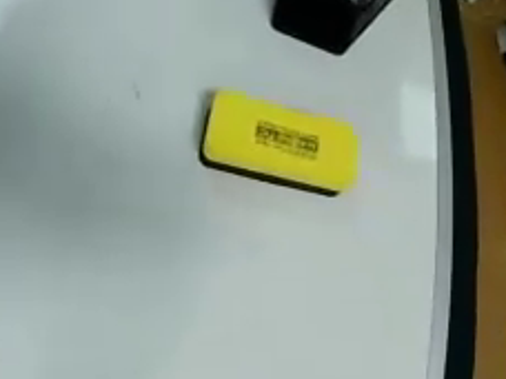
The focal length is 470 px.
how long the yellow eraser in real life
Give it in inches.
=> around 4.3 in
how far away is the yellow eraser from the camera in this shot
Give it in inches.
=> around 12.4 in
